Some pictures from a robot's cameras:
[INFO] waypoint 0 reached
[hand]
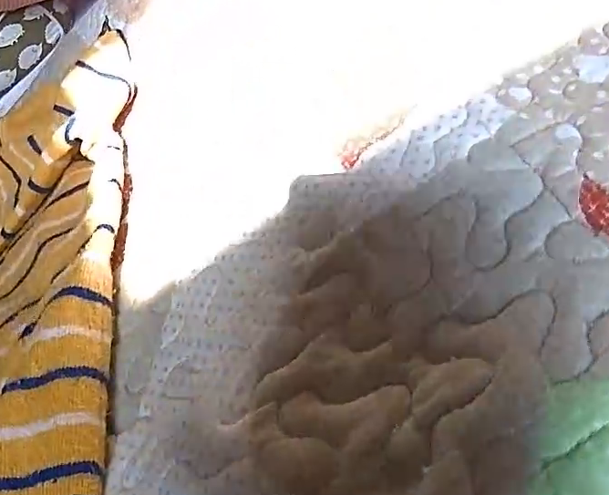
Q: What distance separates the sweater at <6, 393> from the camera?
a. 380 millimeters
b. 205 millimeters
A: b. 205 millimeters
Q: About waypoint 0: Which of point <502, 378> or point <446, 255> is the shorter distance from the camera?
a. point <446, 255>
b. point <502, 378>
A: b. point <502, 378>
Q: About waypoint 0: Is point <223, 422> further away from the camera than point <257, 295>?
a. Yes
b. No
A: b. No
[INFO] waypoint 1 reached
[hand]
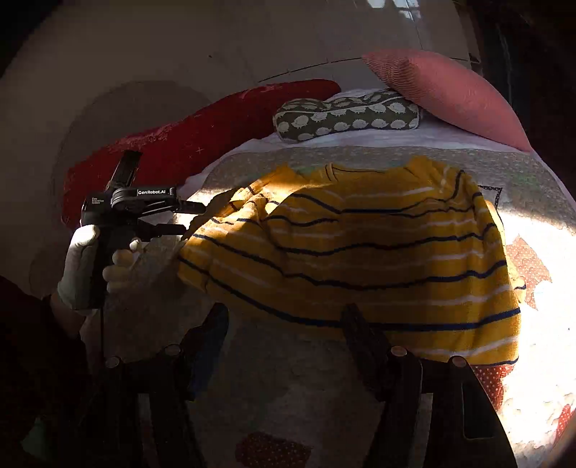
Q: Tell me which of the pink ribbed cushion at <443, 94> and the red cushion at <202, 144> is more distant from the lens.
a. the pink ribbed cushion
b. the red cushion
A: b. the red cushion
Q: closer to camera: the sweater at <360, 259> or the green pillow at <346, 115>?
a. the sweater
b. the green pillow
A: a. the sweater
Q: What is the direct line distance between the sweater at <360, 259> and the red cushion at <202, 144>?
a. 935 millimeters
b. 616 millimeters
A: b. 616 millimeters
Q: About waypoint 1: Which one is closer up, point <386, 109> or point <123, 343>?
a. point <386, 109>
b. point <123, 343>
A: b. point <123, 343>
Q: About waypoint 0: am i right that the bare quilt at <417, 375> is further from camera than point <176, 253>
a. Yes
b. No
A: b. No
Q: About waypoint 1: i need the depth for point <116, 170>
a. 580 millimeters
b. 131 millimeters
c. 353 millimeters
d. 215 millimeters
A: d. 215 millimeters
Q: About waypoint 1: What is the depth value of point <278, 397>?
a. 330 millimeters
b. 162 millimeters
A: b. 162 millimeters
